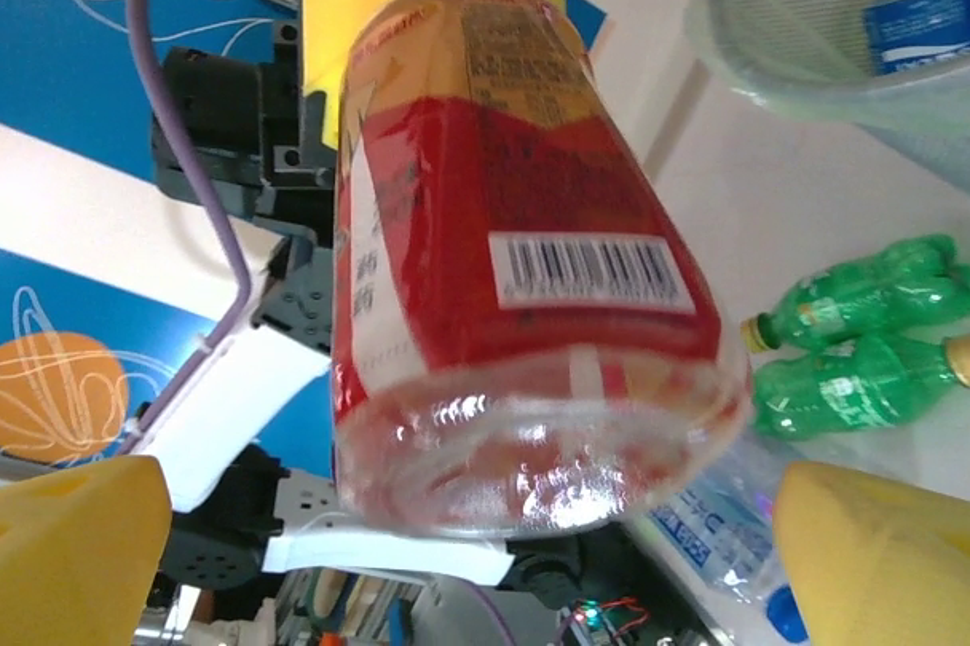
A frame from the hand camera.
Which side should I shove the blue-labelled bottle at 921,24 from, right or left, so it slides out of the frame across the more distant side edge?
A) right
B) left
A
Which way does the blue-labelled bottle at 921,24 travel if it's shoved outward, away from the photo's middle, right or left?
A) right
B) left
A
